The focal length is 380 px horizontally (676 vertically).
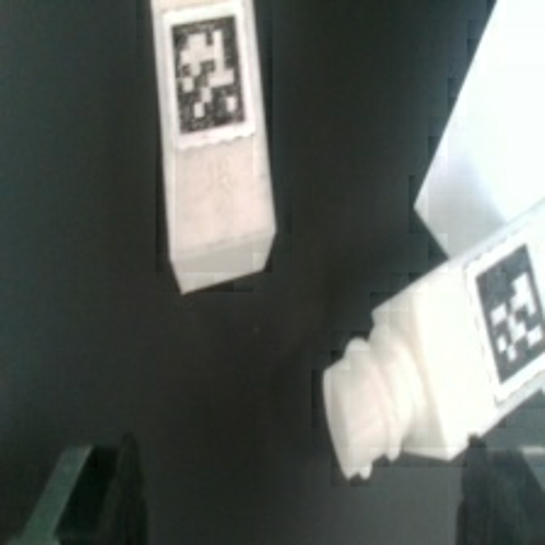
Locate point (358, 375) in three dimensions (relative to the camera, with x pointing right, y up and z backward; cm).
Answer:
(2.6, -1.9, -12.1)

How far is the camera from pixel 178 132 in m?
0.11

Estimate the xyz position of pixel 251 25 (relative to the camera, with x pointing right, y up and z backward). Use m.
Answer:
(-0.008, 0.042, -0.118)

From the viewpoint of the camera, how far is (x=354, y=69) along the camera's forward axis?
0.16 metres

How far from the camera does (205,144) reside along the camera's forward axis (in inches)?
4.40

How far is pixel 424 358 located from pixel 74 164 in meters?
0.12

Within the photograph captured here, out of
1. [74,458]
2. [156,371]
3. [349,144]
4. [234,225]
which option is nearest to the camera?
[74,458]

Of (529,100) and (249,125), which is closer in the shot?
(249,125)

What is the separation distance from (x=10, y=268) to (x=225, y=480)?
83 mm

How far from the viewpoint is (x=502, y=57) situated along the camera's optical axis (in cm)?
16.5

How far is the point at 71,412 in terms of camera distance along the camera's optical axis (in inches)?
5.02

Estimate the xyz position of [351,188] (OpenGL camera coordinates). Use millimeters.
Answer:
(30, 18, -151)

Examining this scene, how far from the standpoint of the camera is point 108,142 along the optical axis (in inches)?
5.52

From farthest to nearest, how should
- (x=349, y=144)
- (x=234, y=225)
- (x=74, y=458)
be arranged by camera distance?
(x=349, y=144) > (x=234, y=225) > (x=74, y=458)

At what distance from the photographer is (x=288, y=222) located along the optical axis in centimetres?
14.6

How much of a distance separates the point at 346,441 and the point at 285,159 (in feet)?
0.21

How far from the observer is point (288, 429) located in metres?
0.14

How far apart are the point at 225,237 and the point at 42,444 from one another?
0.07 m

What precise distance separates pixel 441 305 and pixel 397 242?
3.6 centimetres

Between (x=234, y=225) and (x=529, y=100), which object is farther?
(x=529, y=100)

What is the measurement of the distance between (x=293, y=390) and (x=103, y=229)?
0.245 feet

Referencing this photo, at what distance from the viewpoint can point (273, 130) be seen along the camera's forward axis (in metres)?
0.15
